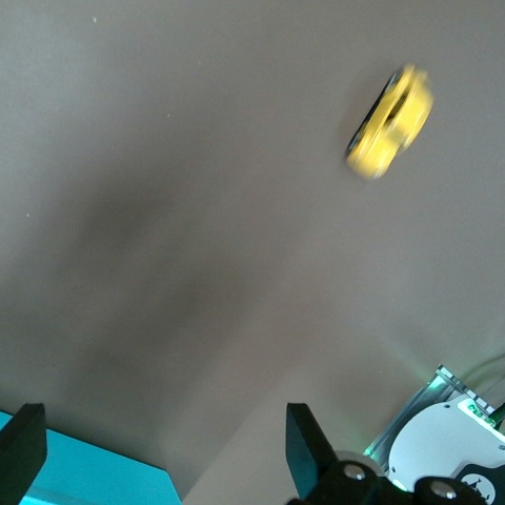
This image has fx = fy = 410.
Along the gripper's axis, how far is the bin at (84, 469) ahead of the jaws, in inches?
8.6 in
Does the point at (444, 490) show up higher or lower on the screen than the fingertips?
Lower
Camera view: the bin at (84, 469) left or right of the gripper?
Left
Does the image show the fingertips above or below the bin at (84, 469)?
Above
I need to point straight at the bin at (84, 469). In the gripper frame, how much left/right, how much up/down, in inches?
Left: 3.8 in, then down: 6.5 in
